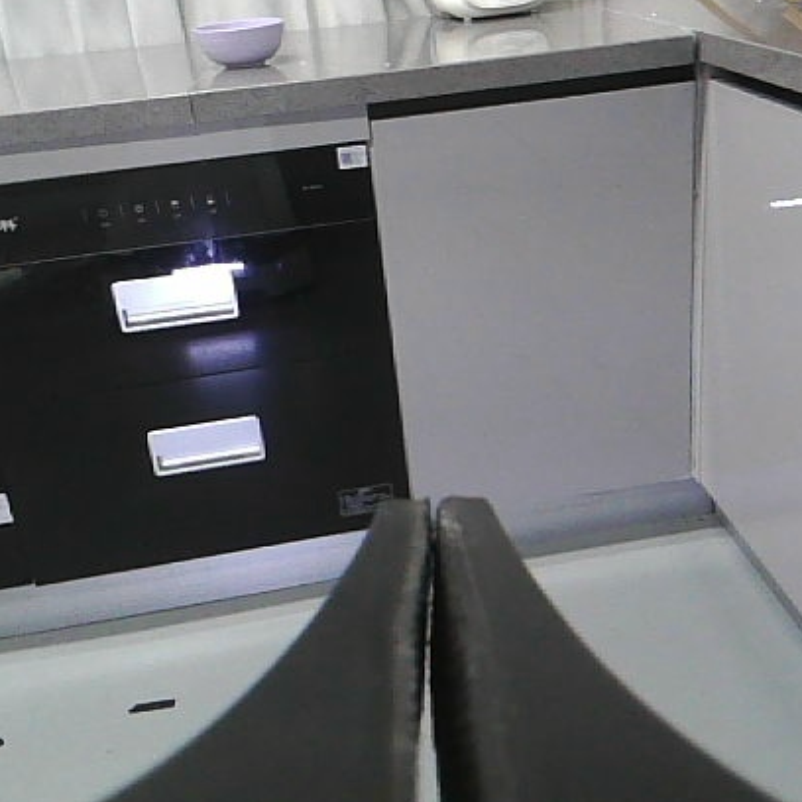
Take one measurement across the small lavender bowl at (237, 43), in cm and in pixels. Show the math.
Real size ≈ 11.5 cm
Edges: (201, 48), (281, 38)
Apparent size = √((281 - 201)² + (48 - 38)²) = 81 px
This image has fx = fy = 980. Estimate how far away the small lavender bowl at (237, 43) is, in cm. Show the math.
Depth = focal length × real size / apparent size = 980 × 11.5 / 81 = 139.1 cm
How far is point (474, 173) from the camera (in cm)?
136.8
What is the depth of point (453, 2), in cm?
171.7
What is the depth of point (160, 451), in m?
1.47
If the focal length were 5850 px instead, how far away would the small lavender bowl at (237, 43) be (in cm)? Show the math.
Depth = focal length × real size / apparent size = 5850 × 11.5 / 81 = 830.6 cm
